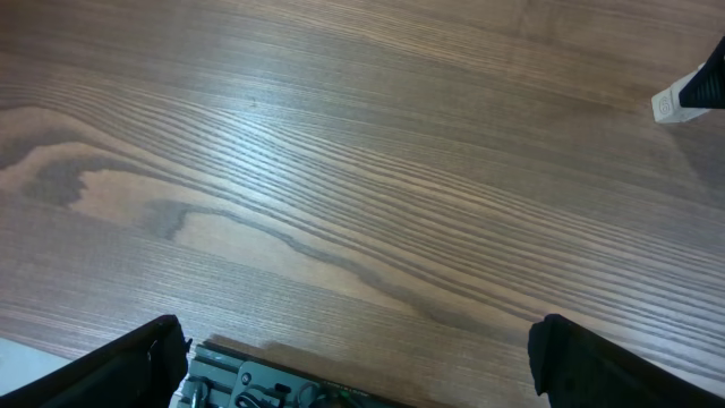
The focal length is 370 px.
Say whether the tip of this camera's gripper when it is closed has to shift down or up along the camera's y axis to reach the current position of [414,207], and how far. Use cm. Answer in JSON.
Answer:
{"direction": "up", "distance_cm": 3.1}

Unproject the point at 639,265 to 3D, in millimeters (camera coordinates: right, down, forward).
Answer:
(274, 60, 362)

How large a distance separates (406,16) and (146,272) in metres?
0.390

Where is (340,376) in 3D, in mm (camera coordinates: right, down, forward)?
(-23, 166, 354)

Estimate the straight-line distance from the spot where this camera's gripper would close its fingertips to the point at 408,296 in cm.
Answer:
27.7

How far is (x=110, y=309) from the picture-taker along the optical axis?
1.214 ft

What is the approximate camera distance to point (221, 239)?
377 millimetres

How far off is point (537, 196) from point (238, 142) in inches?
12.50

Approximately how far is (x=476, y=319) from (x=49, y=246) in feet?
1.463

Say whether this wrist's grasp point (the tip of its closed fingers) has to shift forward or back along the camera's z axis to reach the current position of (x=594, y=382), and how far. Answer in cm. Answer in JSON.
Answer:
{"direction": "back", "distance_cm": 2.0}

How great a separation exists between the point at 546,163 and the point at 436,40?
17.8 centimetres

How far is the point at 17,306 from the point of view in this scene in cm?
37.3

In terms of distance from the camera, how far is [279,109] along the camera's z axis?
1.299 feet

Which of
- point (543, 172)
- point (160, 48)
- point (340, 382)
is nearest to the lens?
point (340, 382)

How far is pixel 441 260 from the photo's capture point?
368 millimetres

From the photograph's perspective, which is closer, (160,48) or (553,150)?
(553,150)

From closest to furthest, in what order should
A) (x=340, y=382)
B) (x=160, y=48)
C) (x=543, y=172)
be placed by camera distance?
1. (x=340, y=382)
2. (x=543, y=172)
3. (x=160, y=48)

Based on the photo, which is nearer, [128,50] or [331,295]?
[331,295]

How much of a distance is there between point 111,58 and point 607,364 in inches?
20.33

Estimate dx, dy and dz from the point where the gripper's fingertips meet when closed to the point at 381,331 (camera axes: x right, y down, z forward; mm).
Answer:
(17, 90, 264)

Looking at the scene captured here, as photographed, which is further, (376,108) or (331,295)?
(376,108)

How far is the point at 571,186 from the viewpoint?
0.376 meters

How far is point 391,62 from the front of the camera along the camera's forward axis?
1.313 ft

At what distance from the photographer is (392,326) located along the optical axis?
0.359 metres

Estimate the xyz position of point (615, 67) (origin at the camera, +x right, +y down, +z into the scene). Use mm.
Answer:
(272, -149, 394)

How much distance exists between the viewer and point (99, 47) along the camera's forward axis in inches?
16.33
